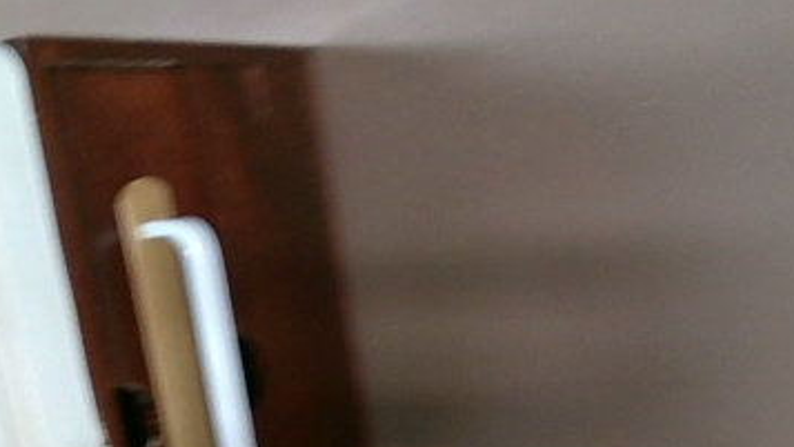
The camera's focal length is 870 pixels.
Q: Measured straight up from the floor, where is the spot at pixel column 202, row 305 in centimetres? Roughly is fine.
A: Around 15 cm.
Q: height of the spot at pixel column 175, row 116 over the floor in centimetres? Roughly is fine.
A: Around 12 cm.
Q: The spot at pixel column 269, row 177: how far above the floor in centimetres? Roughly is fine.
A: Around 6 cm.
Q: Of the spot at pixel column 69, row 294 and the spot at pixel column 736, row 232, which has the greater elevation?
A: The spot at pixel column 69, row 294.
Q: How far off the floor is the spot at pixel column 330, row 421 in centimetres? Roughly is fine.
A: Around 4 cm.
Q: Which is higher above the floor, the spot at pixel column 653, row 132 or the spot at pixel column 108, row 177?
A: The spot at pixel column 108, row 177.
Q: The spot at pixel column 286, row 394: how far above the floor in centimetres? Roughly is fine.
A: Around 7 cm.
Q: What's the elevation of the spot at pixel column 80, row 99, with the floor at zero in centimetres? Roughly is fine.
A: Around 17 cm.
